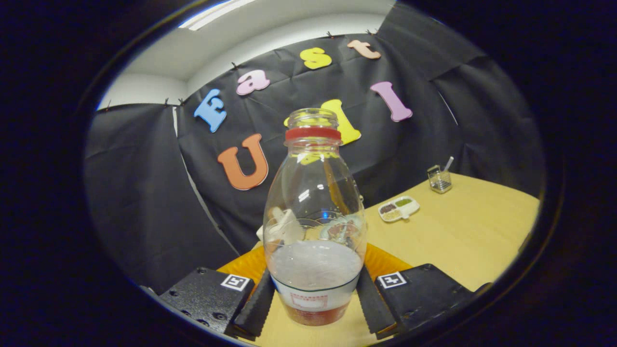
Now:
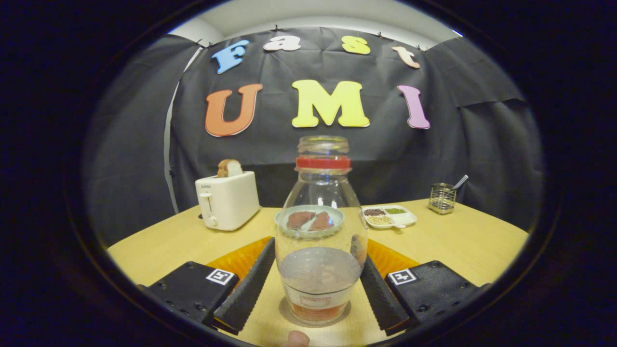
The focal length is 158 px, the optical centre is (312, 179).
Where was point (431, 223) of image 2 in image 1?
[433, 206]
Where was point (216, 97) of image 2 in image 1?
[226, 156]
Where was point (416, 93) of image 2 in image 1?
[388, 86]
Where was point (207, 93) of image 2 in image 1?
[215, 154]
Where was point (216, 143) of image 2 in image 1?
[249, 195]
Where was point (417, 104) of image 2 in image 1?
[393, 97]
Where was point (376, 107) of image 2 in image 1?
[360, 116]
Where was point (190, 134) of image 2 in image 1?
[222, 192]
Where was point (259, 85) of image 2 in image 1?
[257, 134]
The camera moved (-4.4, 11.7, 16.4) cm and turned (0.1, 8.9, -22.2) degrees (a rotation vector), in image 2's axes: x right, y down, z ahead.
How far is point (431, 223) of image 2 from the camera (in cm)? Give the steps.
Same point in image 1: (433, 206)
Lens distortion: too large to triangulate
Estimated depth ≈ 34.8 cm
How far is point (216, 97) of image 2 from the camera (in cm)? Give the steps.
Same point in image 1: (226, 156)
Lens distortion: too large to triangulate
Estimated depth ≈ 59.7 cm
